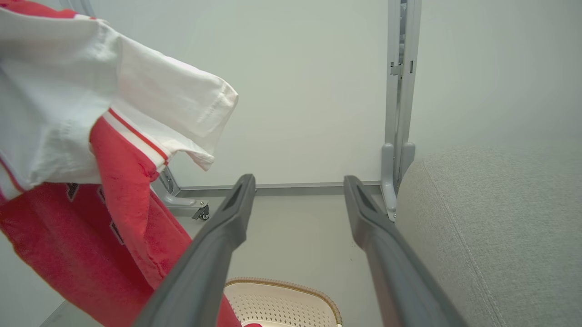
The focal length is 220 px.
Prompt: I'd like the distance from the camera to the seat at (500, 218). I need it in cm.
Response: 30.0 centimeters

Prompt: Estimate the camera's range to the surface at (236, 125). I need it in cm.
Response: 86.2 centimeters

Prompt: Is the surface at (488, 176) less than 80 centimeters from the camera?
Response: yes

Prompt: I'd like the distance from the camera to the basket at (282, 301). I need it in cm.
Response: 50.4 centimeters

